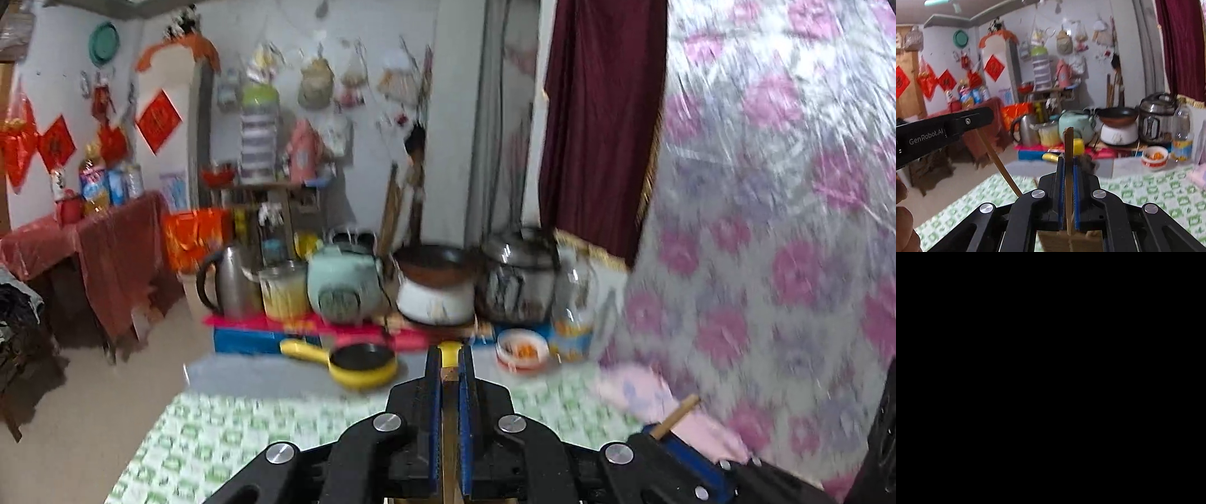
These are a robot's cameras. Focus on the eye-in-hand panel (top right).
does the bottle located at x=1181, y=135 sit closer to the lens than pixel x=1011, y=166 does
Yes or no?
yes

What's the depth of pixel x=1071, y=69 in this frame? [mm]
2163

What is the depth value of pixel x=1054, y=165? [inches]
33.1

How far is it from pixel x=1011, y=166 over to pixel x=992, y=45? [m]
2.160

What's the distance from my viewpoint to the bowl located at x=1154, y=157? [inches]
23.6

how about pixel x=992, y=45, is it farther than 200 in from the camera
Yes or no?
no

